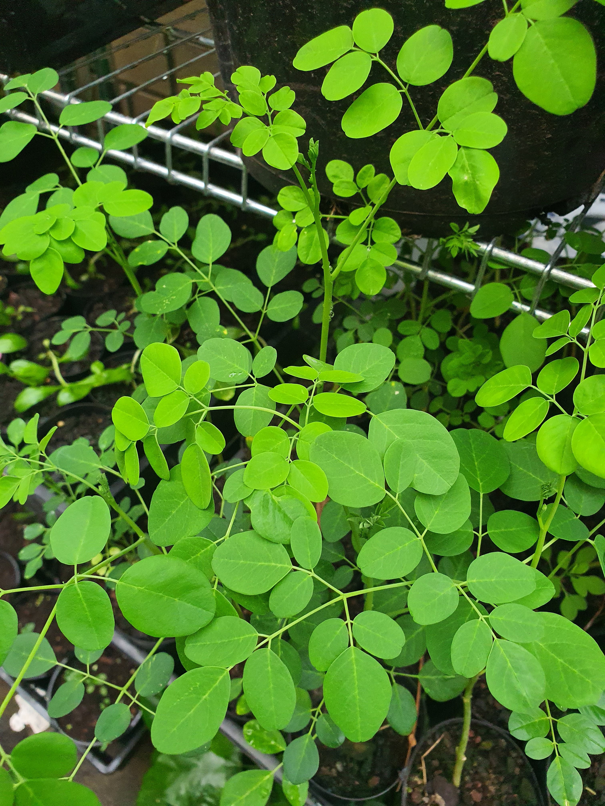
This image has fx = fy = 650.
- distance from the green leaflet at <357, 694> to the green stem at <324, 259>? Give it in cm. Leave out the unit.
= 17.7
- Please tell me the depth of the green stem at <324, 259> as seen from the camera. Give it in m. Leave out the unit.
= 0.288
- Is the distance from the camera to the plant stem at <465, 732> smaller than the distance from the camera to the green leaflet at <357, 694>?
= Nope.
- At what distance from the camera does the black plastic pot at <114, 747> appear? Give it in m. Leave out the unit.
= 0.432
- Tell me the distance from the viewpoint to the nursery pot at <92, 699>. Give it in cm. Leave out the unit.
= 44.7
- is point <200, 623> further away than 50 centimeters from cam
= Nope.
